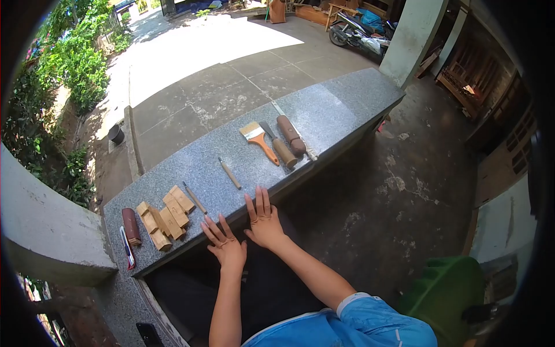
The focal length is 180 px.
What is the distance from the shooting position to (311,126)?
61.6cm

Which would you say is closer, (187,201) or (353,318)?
(353,318)

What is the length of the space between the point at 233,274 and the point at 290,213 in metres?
0.736

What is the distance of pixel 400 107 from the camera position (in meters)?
1.796

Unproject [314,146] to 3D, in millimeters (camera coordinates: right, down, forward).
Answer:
(136, -94, 578)

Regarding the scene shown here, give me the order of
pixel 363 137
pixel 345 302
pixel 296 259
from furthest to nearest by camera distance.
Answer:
pixel 363 137 → pixel 296 259 → pixel 345 302

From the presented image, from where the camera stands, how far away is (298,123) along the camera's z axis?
0.623 m

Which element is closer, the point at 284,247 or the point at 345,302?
the point at 345,302

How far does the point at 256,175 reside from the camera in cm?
52.0

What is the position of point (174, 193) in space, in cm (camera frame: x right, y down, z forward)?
(-29.1, 5.7, 46.6)

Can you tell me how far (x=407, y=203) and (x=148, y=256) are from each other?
1.667 m

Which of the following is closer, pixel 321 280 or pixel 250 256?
pixel 321 280

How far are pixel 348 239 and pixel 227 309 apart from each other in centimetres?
92.0

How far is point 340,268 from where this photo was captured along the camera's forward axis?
3.051 ft

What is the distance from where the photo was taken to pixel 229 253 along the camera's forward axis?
423 millimetres

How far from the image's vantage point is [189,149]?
0.551 meters

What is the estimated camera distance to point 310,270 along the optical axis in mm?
366

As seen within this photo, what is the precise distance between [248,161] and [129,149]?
159.6cm

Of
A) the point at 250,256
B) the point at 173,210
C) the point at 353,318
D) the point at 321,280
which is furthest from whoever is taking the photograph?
the point at 250,256

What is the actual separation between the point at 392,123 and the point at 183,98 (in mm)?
2498

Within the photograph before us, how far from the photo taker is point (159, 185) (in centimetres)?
48.6

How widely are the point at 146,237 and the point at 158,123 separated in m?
1.758

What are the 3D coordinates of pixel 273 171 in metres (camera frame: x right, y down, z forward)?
(-0.002, -0.010, 0.531)
